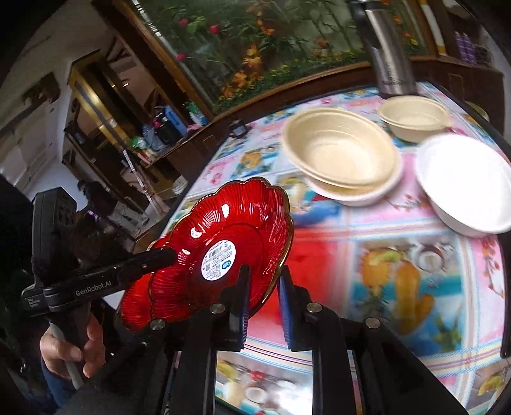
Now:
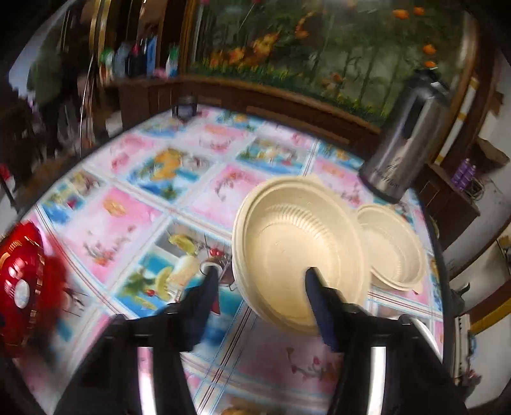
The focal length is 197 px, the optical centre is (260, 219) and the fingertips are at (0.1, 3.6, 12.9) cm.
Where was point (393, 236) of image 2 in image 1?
[421, 112]
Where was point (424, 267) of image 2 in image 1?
[453, 117]
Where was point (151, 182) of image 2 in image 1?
[249, 171]
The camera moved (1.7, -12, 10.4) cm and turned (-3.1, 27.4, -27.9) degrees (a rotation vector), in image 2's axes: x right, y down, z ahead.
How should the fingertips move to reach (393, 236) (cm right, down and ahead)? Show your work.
Same point in image 1: (421, 112)
Lens distortion: too large to triangulate
Depth by eye: about 27.7 cm
Right of the camera: about 22.5 cm
Down from the camera: about 2.9 cm
Offset = (right, down, depth) - fingertips = (22.5, 2.9, 27.7) - (0.1, 3.6, 12.9) = (22.4, -0.7, 14.8) cm
Between the fingers? no
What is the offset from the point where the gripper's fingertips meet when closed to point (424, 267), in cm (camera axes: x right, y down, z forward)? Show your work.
Same point in image 1: (453, 117)
Lens distortion: too large to triangulate
Depth by eye: about 20.7 cm
Right of the camera: about 23.9 cm
Down from the camera: about 6.9 cm
Offset = (right, down, depth) - fingertips = (23.9, 6.9, 20.7) - (0.1, 3.6, 12.9) = (23.8, 3.3, 7.8) cm
Between the fingers? no
